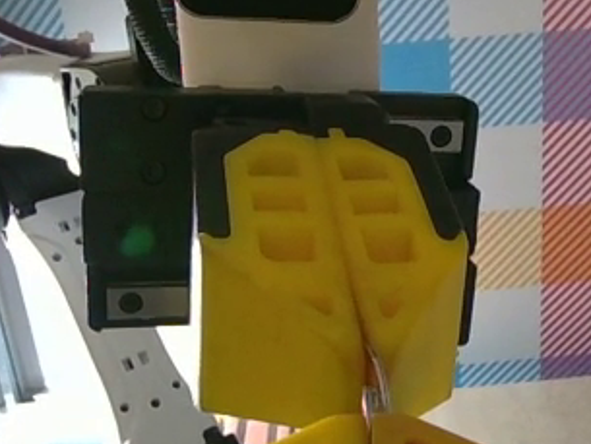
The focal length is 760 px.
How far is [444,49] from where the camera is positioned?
685 mm

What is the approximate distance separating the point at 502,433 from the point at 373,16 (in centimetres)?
58.8

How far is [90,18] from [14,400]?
405mm

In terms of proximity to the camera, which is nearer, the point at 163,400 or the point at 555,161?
the point at 163,400

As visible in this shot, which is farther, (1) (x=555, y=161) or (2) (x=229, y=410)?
(1) (x=555, y=161)

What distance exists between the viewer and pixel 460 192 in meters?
0.20

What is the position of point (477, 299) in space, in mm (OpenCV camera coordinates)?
(190, 80, 785)

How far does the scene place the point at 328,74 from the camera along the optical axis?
0.624 ft

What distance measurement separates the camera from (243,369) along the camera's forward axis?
13.0 centimetres

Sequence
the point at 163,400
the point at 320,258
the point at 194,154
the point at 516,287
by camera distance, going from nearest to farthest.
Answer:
1. the point at 320,258
2. the point at 194,154
3. the point at 163,400
4. the point at 516,287

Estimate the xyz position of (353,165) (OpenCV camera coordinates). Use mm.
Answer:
(12, -12, 160)

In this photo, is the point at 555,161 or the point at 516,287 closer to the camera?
the point at 555,161

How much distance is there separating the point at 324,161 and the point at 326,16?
4.0 centimetres

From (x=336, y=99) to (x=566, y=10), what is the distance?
0.56 m

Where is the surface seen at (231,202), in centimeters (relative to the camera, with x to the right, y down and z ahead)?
(-1.2, -0.4, 14.2)

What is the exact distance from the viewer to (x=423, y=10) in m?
0.67

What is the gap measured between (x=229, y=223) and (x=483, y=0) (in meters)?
0.59

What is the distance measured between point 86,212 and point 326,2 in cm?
7.5

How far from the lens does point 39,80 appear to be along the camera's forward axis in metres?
0.42

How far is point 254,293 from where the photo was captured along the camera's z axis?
125 millimetres

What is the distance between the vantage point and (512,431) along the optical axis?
687mm

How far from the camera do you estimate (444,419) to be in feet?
2.36

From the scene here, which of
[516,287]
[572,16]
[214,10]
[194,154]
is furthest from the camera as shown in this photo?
[516,287]
